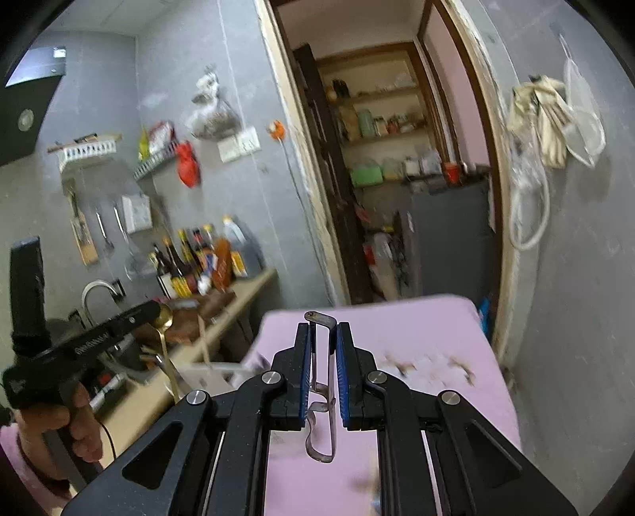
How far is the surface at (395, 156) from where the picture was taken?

188 centimeters

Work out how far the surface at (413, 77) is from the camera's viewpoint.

145 centimeters

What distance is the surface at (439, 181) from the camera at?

163 centimeters

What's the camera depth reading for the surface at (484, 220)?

102 centimeters

